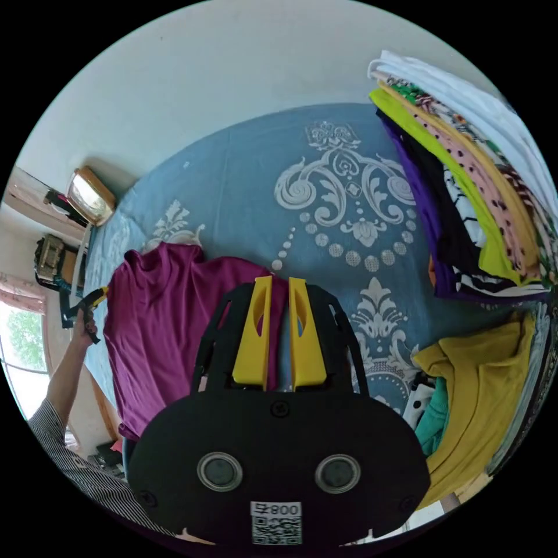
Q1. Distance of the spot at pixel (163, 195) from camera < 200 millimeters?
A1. No.

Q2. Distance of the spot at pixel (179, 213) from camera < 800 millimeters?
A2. Yes.

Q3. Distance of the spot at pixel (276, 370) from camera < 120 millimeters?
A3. No.

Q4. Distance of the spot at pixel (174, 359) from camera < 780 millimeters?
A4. Yes.

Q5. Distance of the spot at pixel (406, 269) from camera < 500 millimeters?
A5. Yes.

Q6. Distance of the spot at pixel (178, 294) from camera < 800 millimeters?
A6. Yes.

